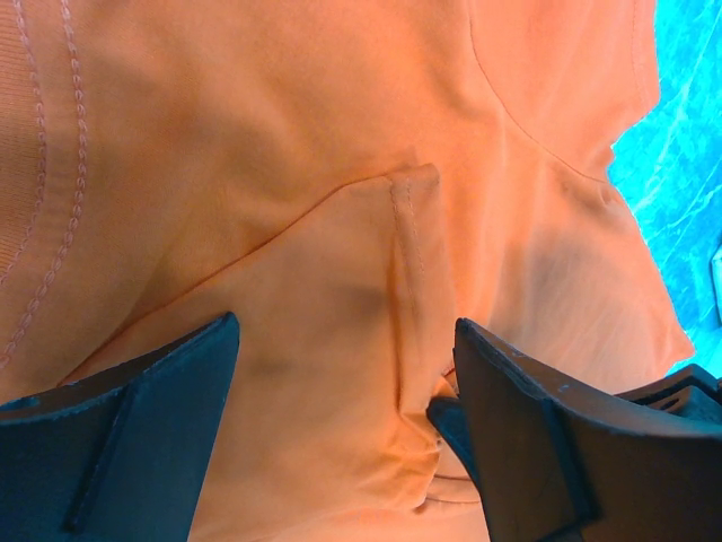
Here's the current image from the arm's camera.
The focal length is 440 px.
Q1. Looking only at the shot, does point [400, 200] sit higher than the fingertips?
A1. yes

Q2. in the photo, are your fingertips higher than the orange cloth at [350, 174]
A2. no

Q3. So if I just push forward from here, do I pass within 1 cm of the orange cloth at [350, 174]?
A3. no

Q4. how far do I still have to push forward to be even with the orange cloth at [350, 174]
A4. 4.8 cm

